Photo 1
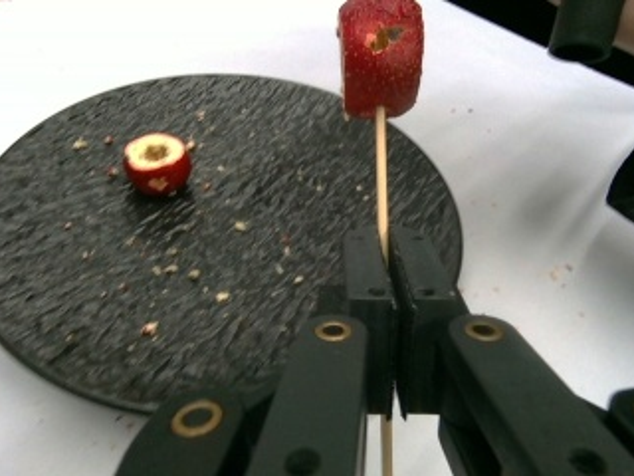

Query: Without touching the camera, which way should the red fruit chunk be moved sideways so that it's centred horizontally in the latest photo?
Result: Right.
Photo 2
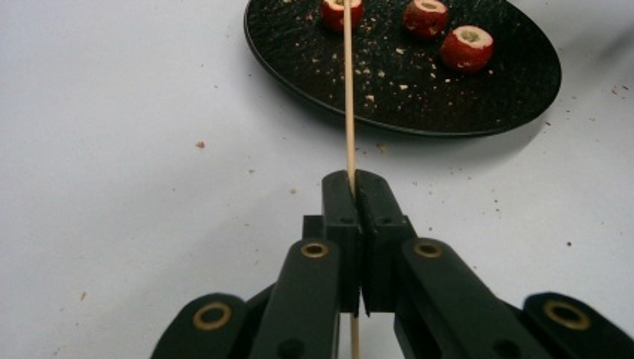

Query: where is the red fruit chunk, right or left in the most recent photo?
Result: Right.
